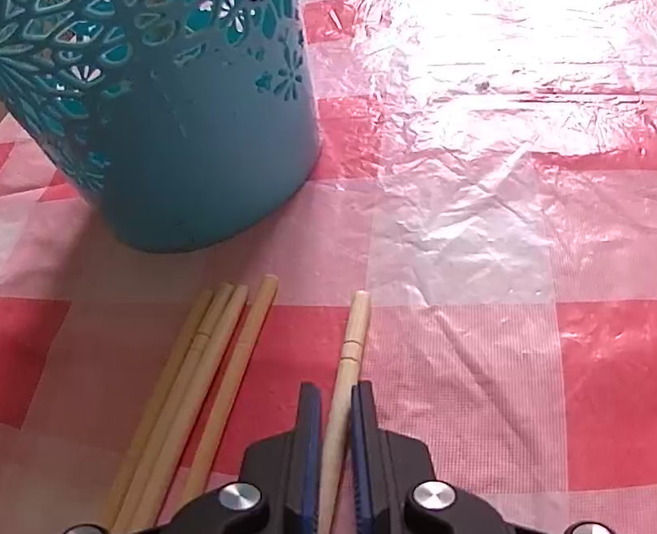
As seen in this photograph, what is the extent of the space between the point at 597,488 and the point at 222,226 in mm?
142

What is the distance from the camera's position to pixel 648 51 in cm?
19.3

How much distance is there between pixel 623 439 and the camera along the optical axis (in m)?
0.104

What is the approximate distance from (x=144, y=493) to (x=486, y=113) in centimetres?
18.2

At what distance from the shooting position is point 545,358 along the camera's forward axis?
0.124 metres

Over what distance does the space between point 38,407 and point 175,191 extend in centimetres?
8.9

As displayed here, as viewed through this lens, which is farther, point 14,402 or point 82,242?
point 82,242

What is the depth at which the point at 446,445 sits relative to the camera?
11.7 cm

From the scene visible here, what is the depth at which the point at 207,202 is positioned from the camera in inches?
6.36

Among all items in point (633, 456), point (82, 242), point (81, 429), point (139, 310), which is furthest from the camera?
point (82, 242)

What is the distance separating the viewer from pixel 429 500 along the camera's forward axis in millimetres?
76

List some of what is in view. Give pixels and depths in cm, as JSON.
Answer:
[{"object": "tabletop", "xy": [623, 237], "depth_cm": 13.9}, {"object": "teal basket", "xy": [126, 42], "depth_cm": 10.9}]

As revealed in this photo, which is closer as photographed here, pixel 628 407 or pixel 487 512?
pixel 487 512

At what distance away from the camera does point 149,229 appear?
16.8 centimetres

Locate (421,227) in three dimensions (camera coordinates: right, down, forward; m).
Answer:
(0.030, -0.013, 0.161)

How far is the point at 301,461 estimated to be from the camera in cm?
9.0

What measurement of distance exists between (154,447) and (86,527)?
0.225 ft

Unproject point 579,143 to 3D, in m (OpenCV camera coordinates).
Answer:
(0.094, -0.047, 0.167)
